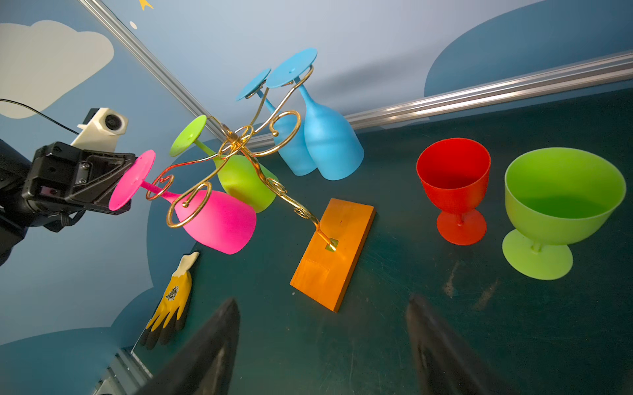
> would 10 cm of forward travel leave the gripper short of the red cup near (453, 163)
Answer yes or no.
yes
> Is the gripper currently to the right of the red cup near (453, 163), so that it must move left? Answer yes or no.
no
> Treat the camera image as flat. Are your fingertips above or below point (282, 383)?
above
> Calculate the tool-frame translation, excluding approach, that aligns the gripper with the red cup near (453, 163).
right by 20.3 cm and down by 3.5 cm
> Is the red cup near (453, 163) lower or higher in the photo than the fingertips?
higher
